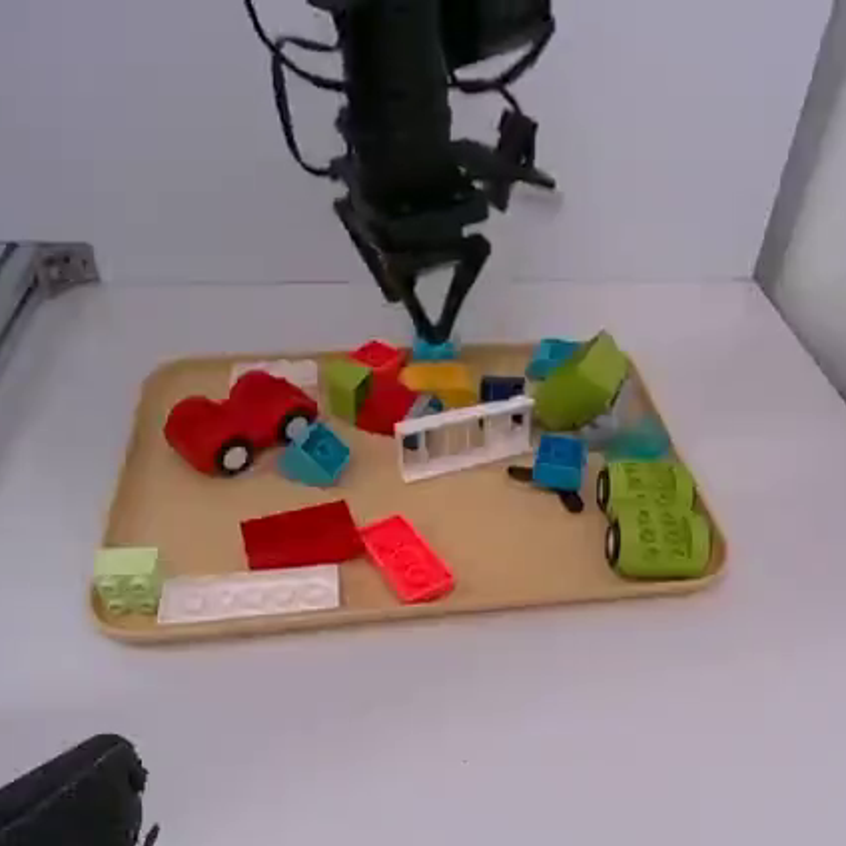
(1) If the arm must approach the car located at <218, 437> from the side without crossing over the bright red plastic block located at <414, 569> in the image, should it come from the right or left?
Solution: Left
(2) A point one quarter of the way from the car toward the bright red plastic block located at <414, 569> lies on which side of the car, left or right?
Solution: Right
